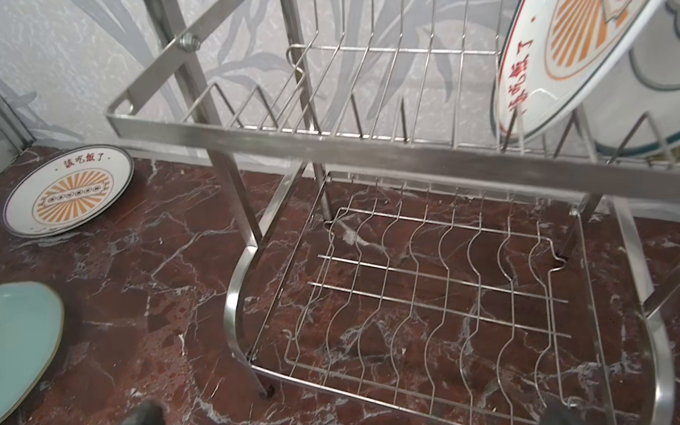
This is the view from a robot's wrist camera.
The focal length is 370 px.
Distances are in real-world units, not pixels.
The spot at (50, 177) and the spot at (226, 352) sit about 47.6 cm from each other.
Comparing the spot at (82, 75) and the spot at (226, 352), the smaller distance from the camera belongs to the spot at (226, 352).
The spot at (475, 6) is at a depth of 42.2 cm.
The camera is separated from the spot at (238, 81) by 57.7 cm.
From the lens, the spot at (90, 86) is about 65.8 cm away.
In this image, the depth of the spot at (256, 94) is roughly 58.4 cm.
